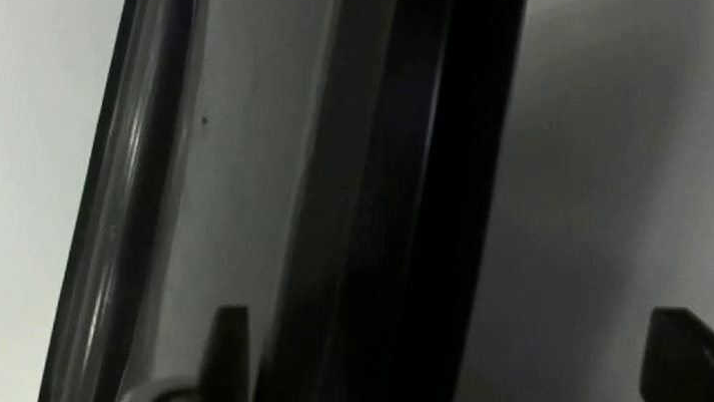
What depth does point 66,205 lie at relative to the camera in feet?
2.088

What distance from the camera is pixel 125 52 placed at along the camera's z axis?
0.577m

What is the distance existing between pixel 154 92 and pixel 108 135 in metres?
0.055

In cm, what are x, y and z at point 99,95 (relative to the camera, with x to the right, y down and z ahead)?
(-23.0, -9.4, 65.1)

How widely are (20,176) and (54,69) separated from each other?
98 millimetres

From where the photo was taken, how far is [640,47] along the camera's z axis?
1.439ft

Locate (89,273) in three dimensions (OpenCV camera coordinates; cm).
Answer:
(-20.7, 5.6, 55.3)

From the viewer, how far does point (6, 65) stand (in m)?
0.619

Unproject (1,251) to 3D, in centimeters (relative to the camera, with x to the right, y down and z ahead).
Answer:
(-30.7, 4.3, 61.5)

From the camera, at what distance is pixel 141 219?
0.539 m

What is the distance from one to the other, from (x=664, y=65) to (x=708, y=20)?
0.031 meters

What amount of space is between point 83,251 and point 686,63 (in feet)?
1.413

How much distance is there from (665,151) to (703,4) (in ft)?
0.329

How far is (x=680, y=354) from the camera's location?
0.148m

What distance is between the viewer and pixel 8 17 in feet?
2.039

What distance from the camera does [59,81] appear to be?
637 millimetres

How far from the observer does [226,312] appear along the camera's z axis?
0.489ft

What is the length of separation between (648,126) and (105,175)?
385mm
